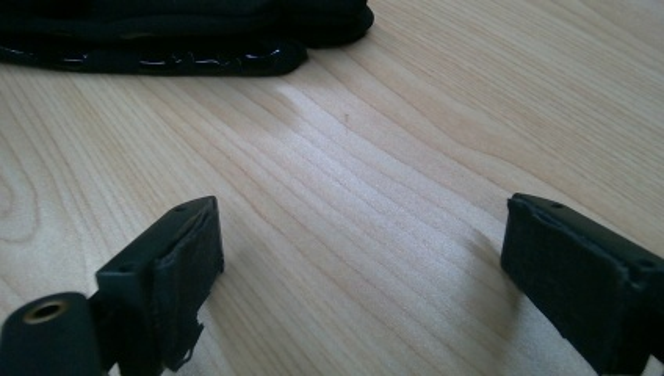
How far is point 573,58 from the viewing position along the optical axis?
0.144 m

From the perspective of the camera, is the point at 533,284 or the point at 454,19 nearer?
the point at 533,284

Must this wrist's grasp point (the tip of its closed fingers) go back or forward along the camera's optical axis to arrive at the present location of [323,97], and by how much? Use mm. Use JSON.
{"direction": "forward", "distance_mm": 21}

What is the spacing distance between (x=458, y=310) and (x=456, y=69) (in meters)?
0.096

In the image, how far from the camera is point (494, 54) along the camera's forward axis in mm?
145

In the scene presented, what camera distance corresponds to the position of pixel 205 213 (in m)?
0.075

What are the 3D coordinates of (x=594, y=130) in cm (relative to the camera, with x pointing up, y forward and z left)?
(2.1, 12.6, -9.8)

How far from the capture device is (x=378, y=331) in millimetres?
93

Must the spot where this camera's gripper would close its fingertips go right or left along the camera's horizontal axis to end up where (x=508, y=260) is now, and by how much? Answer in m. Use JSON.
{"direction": "right", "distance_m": 0.039}

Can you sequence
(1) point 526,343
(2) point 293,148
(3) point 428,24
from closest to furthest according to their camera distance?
(1) point 526,343, (2) point 293,148, (3) point 428,24

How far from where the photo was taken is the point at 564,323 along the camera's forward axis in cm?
7.0

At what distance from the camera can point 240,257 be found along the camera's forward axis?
103 millimetres

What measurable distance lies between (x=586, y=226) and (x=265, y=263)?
81 mm

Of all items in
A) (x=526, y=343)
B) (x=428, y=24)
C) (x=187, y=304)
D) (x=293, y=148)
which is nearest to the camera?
(x=187, y=304)

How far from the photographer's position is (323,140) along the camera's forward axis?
0.123 m

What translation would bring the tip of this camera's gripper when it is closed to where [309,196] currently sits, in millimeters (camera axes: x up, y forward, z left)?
(4, 0, 16)

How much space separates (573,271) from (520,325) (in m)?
0.035

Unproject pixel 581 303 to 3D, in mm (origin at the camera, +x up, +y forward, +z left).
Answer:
(-23, 66, -49)

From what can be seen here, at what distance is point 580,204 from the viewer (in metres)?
0.111

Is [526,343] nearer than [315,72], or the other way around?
[526,343]

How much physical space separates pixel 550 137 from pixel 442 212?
0.176 ft

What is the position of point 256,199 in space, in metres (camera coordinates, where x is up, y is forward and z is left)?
(-0.004, 0.112, 0.025)

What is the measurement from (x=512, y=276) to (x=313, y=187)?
64mm

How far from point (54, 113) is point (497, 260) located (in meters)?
0.166

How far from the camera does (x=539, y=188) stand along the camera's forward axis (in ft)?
0.375

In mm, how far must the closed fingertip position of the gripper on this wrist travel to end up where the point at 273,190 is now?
29

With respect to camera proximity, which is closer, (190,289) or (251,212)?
(190,289)
